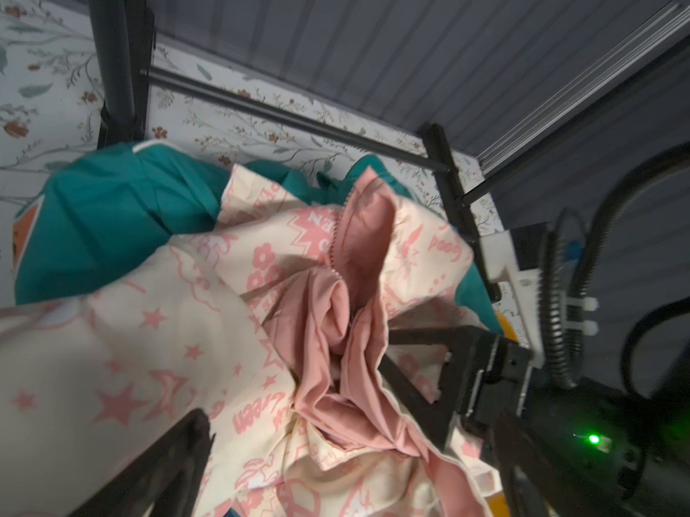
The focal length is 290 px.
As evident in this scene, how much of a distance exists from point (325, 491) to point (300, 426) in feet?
0.144

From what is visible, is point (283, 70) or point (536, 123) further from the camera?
point (536, 123)

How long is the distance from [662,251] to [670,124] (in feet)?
0.710

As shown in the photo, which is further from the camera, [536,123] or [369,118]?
[536,123]

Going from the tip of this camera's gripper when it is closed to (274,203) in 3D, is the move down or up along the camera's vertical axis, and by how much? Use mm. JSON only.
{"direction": "up", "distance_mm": 91}

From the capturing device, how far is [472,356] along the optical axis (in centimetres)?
16.4

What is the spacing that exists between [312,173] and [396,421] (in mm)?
355

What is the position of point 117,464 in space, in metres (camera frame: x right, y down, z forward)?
(-0.097, 0.082, 0.124)

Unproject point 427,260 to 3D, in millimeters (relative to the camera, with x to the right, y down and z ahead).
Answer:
(63, 2, 218)

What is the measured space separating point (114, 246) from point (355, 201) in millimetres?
160

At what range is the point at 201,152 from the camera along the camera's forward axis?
1.194 feet

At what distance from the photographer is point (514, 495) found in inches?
3.22

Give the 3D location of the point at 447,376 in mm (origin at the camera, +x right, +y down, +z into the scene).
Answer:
(60, 65, 169)

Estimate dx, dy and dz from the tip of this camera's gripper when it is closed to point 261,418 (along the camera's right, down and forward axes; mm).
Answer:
(-51, 39, 78)

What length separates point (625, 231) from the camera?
1.861 ft

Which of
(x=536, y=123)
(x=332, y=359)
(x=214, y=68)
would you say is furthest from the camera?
(x=536, y=123)

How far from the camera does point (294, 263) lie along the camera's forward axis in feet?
0.718

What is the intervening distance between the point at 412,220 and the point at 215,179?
162mm

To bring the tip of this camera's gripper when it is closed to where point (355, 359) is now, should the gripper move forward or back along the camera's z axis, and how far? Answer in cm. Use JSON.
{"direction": "forward", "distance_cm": 9.4}

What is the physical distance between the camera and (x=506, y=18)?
49.0cm

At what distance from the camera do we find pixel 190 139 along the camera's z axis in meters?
0.363

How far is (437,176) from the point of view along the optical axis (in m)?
0.630

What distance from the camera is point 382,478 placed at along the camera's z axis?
210 millimetres

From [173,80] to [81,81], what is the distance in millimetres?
92

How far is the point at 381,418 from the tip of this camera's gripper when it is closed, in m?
0.099

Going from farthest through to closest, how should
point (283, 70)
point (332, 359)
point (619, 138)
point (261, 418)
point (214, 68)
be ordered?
1. point (619, 138)
2. point (283, 70)
3. point (214, 68)
4. point (332, 359)
5. point (261, 418)
